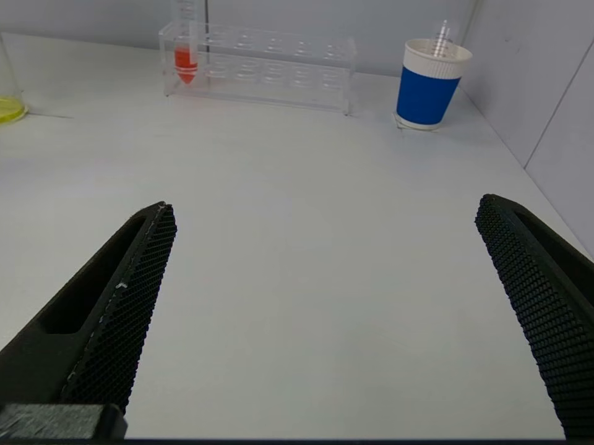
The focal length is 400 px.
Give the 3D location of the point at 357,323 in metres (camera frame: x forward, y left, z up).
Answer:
(0.261, -0.040, -0.066)

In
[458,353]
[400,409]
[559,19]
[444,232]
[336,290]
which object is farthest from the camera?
[559,19]

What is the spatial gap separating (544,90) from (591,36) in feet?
0.224

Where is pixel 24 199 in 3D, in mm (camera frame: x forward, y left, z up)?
(323, 221, 18)

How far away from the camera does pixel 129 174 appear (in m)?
0.366

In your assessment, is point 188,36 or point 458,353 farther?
point 188,36

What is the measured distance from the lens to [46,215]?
31.1 cm

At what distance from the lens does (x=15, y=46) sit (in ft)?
1.975

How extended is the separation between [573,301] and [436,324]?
0.195m

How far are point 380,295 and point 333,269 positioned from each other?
39 millimetres

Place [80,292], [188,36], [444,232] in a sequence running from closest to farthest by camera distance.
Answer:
[80,292], [444,232], [188,36]

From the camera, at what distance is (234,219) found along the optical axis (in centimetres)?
33.1

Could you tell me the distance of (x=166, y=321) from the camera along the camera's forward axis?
24.7 cm

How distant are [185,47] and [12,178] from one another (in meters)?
0.250

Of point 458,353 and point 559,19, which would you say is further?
point 559,19

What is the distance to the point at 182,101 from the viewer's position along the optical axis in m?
0.500

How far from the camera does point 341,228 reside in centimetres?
33.7

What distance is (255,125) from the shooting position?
1.535 ft

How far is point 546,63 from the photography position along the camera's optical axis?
0.436 metres

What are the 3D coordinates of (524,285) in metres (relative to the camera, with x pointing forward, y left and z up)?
(0.100, -0.057, -0.016)

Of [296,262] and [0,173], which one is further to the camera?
[0,173]

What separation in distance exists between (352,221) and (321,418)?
0.175 meters

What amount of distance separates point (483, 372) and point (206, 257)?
19.8 centimetres
